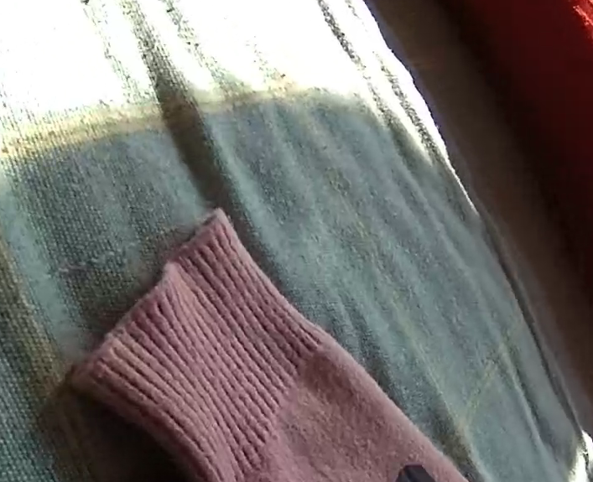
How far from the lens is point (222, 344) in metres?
0.16

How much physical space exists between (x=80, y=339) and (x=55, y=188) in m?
0.04

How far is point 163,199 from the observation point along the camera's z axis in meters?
0.18

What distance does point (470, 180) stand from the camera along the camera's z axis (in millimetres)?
366

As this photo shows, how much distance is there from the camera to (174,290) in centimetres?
15.4

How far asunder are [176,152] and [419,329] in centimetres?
12.5

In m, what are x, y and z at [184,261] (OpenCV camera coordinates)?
(-0.029, 0.005, 0.164)

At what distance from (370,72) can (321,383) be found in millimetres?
190

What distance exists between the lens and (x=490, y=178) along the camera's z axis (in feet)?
1.29

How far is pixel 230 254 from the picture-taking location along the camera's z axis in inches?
6.88

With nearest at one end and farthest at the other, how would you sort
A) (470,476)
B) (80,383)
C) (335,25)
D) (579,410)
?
(80,383), (470,476), (335,25), (579,410)

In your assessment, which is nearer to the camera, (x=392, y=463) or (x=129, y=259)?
(x=129, y=259)

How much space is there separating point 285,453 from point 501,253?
0.24 m

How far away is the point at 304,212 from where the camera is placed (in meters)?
0.23

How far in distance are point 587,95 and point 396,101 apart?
202 millimetres

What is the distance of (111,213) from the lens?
0.528 feet

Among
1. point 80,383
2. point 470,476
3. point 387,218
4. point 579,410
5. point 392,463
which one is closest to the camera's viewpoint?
point 80,383

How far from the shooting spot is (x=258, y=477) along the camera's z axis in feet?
0.51

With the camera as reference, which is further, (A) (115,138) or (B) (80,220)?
(A) (115,138)

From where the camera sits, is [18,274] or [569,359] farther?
[569,359]

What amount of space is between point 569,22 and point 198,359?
41.5 centimetres

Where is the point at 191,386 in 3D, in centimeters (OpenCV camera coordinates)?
(-2.5, 3.5, 14.6)

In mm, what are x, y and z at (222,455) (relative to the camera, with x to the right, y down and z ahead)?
(-18, 51, 143)
